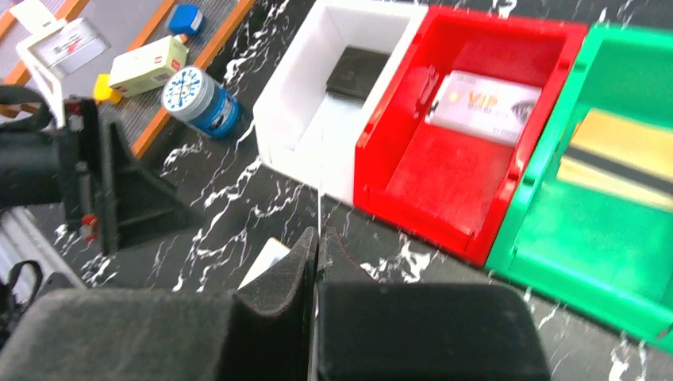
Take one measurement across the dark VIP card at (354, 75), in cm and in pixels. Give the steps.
True size ≈ 5.8 cm
Opposite edges: (343, 96), (368, 51)
Size in the image = √((368 − 343)² + (96 − 51)²) = 51 px
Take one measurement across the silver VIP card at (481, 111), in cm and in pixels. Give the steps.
True size ≈ 5.8 cm
Opposite edges: (475, 135), (490, 78)
Size in the image = √((490 − 475)² + (135 − 78)²) = 59 px
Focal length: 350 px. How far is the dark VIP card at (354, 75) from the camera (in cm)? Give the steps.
Distance = focal length × true size / size in the image = 350 × 5.8 / 51 = 39.8 cm
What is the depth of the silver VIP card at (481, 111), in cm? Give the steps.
Distance = focal length × true size / size in the image = 350 × 5.8 / 59 = 34.4 cm
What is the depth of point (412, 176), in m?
0.33
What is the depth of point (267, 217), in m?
0.38
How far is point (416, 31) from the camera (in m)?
0.29
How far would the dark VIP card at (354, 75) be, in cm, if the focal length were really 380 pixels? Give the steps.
Distance = focal length × true size / size in the image = 380 × 5.8 / 51 = 43.2 cm
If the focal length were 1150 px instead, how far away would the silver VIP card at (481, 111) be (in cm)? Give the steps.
Distance = focal length × true size / size in the image = 1150 × 5.8 / 59 = 113.1 cm
